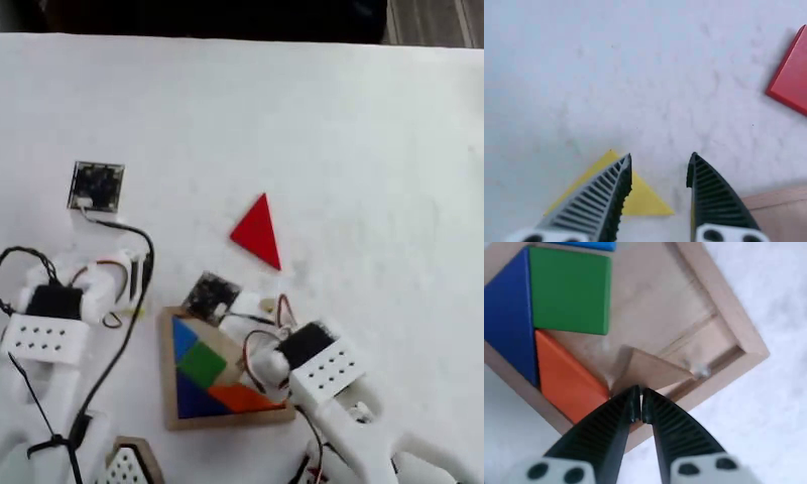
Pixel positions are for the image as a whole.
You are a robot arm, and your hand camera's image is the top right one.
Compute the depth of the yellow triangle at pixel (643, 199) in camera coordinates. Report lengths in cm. 17.2 centimeters.
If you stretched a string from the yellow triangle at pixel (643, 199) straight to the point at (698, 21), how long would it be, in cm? 15.3 centimeters.
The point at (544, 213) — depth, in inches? 6.8 inches.
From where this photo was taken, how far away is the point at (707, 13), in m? 0.196 meters.
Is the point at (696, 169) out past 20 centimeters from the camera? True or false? False.
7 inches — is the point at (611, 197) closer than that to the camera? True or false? True.
